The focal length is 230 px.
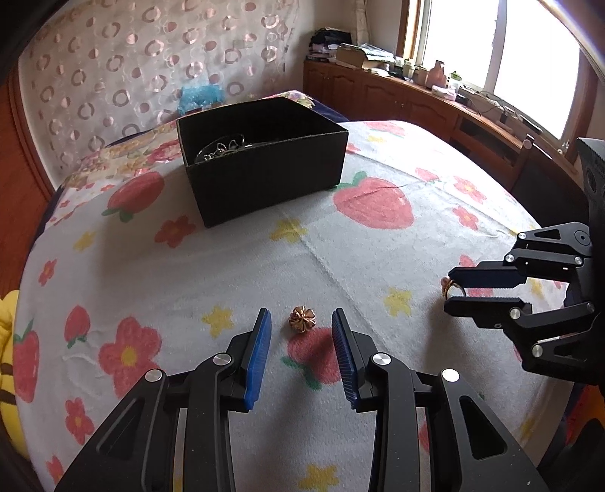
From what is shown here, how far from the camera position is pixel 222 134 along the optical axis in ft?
0.731

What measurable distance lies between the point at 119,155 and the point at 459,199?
130.6cm

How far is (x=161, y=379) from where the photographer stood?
6.2 centimetres

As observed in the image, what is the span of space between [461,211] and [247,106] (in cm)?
26.2

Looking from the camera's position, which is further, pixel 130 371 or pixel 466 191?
pixel 466 191

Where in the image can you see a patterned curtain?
(114, 68)

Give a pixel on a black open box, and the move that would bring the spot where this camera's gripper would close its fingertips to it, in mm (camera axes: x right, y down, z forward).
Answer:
(261, 159), offset (-28, -102, 18)

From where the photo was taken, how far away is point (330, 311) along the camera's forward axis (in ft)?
0.443

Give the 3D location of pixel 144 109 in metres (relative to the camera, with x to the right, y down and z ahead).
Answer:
(-1.241, -1.164, 1.236)

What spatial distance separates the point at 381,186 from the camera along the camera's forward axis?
0.216 m

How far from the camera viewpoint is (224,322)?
0.127 meters

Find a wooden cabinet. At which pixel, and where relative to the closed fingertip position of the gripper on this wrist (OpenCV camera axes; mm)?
(416, 102), offset (678, -950, 899)

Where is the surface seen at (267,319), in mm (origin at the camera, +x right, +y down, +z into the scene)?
(-17, 31, 113)

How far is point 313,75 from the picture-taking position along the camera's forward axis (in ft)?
5.293

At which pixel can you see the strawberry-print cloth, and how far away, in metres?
(378, 246), 0.168 metres

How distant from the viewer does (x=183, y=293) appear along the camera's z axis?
5.37 inches

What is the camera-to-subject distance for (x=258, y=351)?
0.088 meters

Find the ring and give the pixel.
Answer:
(451, 290)

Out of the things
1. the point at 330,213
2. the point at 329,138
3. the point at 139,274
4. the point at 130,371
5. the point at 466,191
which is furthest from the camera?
the point at 466,191

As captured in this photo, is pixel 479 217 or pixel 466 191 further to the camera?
pixel 466 191

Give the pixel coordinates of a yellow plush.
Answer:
(6,360)

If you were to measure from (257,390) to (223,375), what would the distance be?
0.016 m

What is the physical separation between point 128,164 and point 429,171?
1105mm
